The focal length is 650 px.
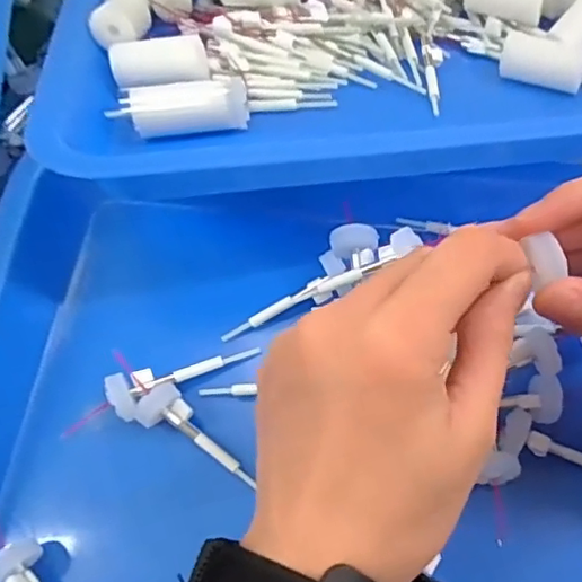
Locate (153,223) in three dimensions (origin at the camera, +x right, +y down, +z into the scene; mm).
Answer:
(-64, -30, 347)

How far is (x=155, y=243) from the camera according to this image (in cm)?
34.3

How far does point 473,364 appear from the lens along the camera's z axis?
18.3cm

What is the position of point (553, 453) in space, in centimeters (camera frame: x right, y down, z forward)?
(10.8, 6.7, 24.6)

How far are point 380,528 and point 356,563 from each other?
1.2cm

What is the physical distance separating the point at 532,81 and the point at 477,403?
20.9 centimetres

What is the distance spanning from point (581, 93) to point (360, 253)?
0.143m

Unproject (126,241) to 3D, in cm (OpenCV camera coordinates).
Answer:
(-7.7, -2.1, 34.5)

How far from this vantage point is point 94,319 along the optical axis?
0.331m

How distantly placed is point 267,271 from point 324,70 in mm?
101

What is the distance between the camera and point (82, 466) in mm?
307

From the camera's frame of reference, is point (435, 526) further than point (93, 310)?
No

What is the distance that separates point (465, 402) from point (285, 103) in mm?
197

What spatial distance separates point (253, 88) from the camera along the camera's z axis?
0.331m

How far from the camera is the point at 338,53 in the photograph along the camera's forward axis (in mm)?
342

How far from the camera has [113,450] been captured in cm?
31.3

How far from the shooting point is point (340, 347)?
168mm

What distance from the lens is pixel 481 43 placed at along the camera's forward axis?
34.8cm

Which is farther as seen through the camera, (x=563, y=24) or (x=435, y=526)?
(x=563, y=24)

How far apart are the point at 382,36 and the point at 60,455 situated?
0.257 metres
